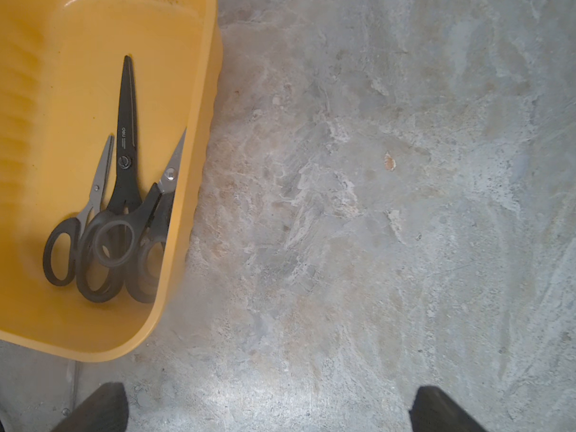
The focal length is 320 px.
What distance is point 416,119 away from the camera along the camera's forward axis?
0.786 feet

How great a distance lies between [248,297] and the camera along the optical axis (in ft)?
0.820

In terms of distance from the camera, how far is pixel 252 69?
0.800ft

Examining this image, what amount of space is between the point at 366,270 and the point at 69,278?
0.236 m

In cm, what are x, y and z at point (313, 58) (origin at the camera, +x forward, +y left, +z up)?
(24.1, -1.8, 10.9)

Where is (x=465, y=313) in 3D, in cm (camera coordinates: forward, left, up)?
(24.3, -12.9, -6.7)

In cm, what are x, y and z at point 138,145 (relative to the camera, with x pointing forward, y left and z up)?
(24.7, 11.9, 5.2)

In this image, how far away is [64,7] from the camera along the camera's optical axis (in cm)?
24.3

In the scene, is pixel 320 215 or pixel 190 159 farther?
pixel 320 215

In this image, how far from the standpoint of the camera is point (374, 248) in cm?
24.4

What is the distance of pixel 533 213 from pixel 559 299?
0.059m

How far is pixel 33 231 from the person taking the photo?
0.253 m

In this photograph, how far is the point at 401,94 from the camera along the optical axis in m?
0.239

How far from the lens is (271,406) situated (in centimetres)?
25.2

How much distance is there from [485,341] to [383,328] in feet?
0.237

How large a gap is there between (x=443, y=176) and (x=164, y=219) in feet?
0.685

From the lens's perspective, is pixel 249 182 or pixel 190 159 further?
pixel 249 182

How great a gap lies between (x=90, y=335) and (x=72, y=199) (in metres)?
0.105

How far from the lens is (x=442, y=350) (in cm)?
24.5

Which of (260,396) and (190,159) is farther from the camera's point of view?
(260,396)

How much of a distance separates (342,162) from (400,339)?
130mm
